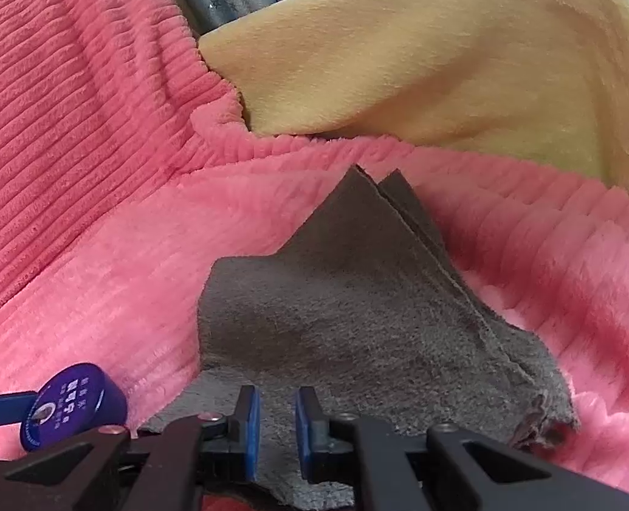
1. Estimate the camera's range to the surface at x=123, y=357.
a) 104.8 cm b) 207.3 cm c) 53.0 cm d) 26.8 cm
d
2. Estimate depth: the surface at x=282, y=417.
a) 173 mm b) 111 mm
a
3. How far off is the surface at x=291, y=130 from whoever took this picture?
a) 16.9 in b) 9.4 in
a
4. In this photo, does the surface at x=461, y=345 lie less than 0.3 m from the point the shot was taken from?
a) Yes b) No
a
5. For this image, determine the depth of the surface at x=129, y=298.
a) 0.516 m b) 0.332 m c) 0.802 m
b
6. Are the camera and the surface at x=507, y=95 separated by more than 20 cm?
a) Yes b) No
a
